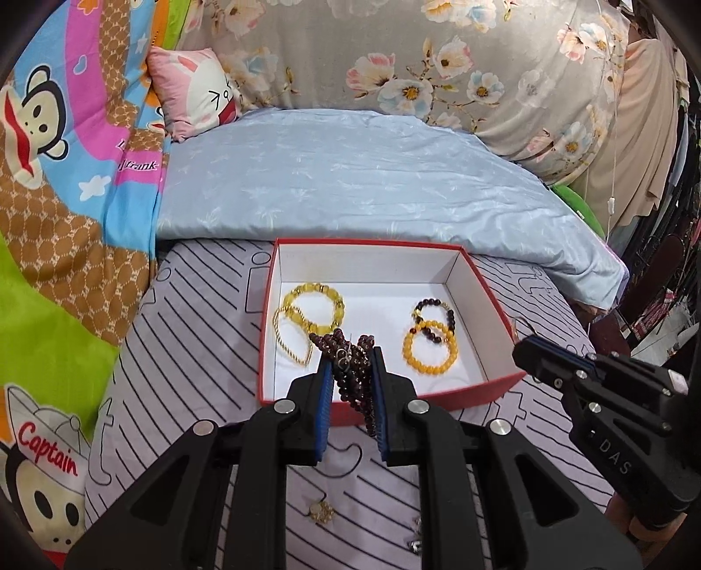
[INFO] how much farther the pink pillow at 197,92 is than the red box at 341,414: 38 cm
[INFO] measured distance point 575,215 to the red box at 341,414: 111 cm
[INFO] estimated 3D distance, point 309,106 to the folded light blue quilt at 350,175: 66 cm
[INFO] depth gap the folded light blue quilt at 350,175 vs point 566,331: 18 cm
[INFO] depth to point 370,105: 92 cm
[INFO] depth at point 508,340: 23 cm
